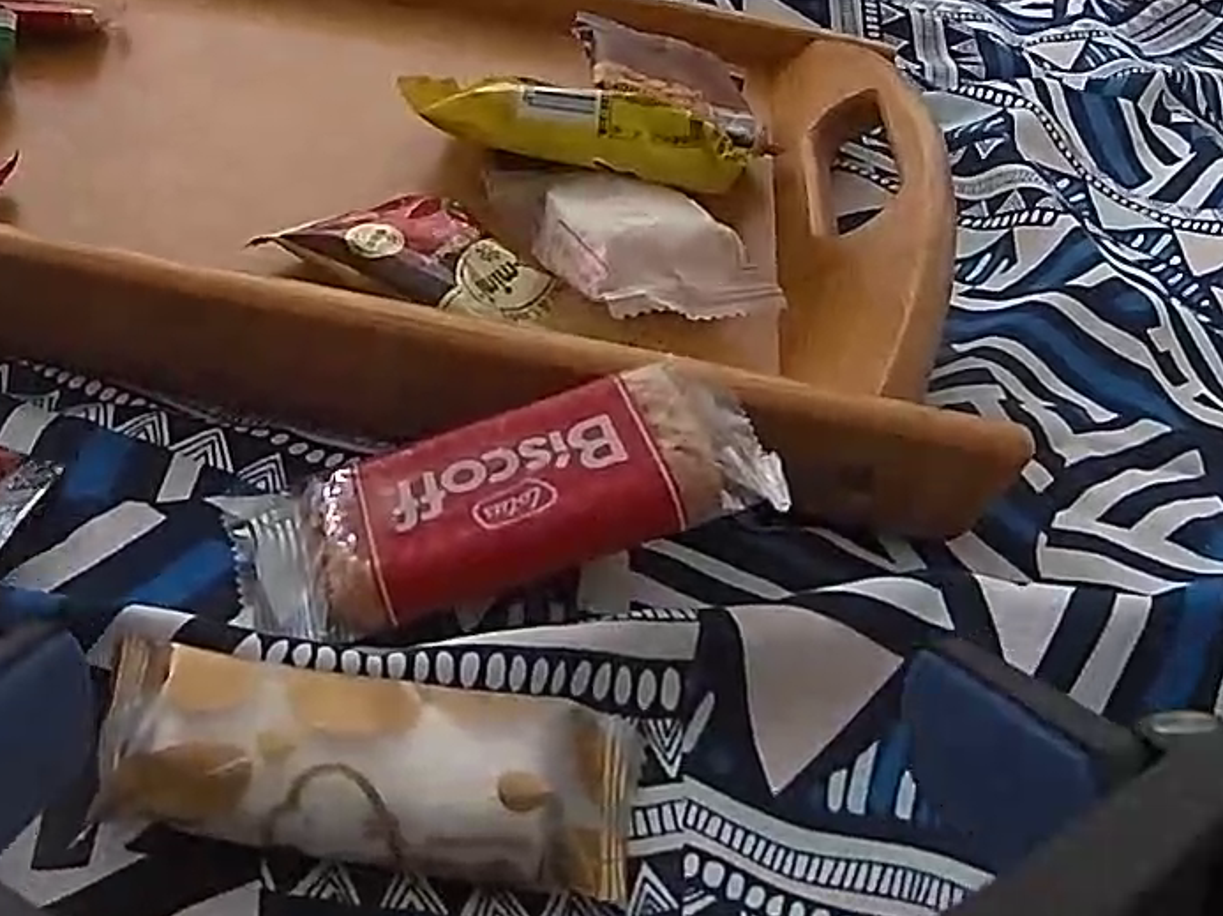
### Point to the wooden tray. If it isn't there, say "n/a".
(237, 346)

### Locate a pale cracker pack and estimate the distance from the camera (millimetres). If it isn't there, say "n/a".
(369, 779), 148mm

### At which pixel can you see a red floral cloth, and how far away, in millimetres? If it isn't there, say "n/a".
n/a

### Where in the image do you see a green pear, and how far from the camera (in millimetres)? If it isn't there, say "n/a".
n/a

### What is the longest measurement of the red Biscoff pack seen at (519, 505), in millimetres? A rough figure will do. If it isn't there, say "n/a".
83

